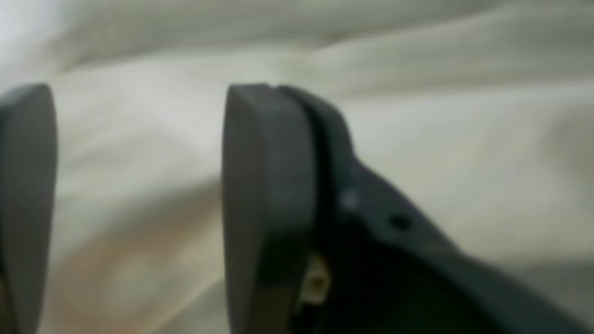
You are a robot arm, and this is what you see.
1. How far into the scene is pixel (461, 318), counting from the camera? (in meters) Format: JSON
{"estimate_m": 0.073}
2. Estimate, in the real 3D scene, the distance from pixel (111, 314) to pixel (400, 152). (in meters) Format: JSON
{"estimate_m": 0.106}
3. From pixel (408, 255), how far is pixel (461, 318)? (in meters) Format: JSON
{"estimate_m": 0.010}
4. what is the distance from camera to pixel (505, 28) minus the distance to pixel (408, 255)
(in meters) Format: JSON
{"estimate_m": 0.079}
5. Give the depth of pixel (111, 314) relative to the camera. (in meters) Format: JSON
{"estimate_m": 0.198}
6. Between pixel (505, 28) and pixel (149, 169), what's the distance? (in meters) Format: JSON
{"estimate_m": 0.099}
